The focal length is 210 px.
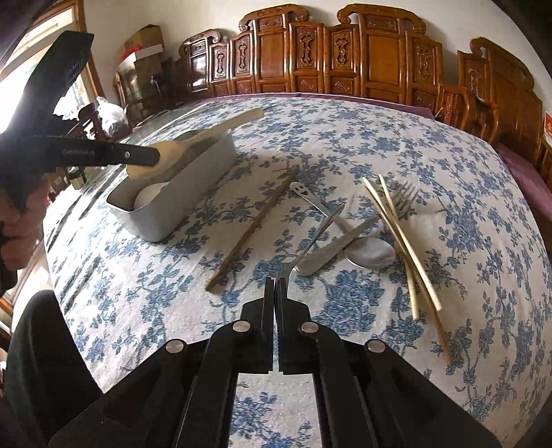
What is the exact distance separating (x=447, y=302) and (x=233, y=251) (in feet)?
0.705

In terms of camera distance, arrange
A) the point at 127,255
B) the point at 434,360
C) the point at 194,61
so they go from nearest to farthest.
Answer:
the point at 434,360 < the point at 127,255 < the point at 194,61

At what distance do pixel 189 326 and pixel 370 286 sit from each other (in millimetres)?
159

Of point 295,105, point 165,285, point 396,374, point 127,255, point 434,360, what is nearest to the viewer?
point 396,374

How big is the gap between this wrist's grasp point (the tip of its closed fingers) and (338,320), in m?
0.063

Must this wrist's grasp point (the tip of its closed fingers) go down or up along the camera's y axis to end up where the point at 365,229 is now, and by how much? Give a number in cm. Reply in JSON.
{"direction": "up", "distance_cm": 4.0}

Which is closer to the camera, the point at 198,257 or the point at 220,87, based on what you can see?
the point at 198,257

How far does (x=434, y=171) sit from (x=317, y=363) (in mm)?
344

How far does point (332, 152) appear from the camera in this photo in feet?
1.043

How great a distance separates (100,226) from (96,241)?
0.040 meters

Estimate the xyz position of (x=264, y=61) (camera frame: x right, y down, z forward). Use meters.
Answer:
(-0.071, -1.145, 1.078)

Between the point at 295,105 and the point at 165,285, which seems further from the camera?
the point at 295,105

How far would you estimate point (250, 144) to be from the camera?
0.371 m

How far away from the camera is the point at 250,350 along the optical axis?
7.0cm

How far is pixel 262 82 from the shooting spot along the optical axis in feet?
3.866

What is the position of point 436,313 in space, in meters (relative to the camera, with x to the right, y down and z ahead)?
(0.140, 0.070, 0.134)

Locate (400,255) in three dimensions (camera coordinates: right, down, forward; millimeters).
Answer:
(122, 22, 180)

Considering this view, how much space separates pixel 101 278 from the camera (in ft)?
0.677

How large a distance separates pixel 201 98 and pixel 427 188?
6.042 ft

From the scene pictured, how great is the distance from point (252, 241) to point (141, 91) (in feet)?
6.671

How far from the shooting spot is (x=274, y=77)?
1.120 m

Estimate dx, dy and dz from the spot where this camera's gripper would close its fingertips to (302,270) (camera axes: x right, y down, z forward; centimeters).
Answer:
(2.3, -0.3, 5.6)

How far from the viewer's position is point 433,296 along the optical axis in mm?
133

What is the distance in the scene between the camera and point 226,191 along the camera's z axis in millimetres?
282

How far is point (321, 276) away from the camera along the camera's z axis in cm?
17.9

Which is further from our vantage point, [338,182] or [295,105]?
[295,105]

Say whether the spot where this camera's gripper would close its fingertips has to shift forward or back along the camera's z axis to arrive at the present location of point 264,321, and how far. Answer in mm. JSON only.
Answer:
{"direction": "back", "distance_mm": 44}
